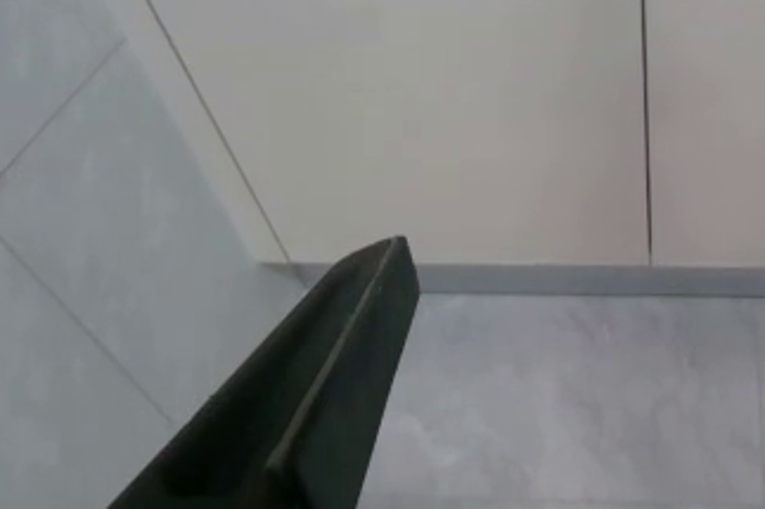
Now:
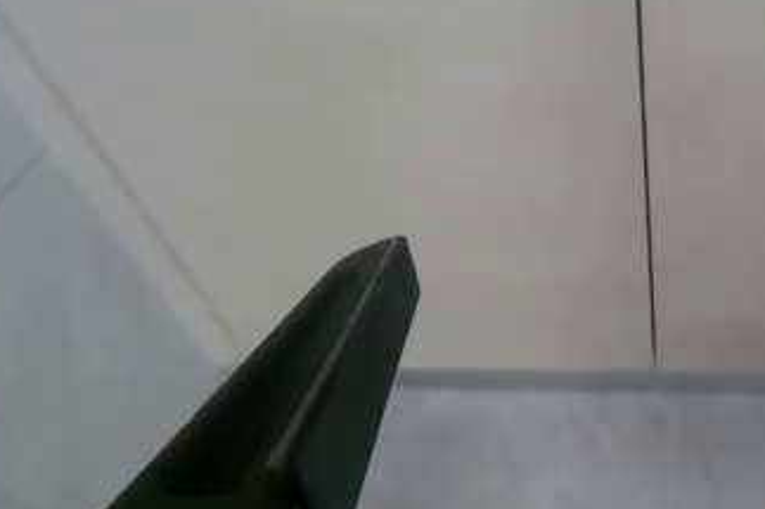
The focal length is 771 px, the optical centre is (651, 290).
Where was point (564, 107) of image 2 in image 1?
[576, 2]
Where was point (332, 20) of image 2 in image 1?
out of view
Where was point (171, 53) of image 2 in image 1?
out of view
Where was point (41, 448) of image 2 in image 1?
[117, 300]
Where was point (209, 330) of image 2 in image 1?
[252, 224]
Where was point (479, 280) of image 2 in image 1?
[496, 172]
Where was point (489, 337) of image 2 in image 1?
[502, 230]
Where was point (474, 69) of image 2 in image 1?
out of view
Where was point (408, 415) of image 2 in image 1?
[425, 318]
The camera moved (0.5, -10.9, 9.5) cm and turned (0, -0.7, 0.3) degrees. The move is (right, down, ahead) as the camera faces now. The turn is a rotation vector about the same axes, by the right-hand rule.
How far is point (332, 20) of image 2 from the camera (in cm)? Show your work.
Same point in image 1: out of view, so can't triangulate
Depth ≈ 48.2 cm
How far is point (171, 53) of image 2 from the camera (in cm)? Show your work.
Same point in image 1: out of view, so can't triangulate
Depth ≈ 50.3 cm
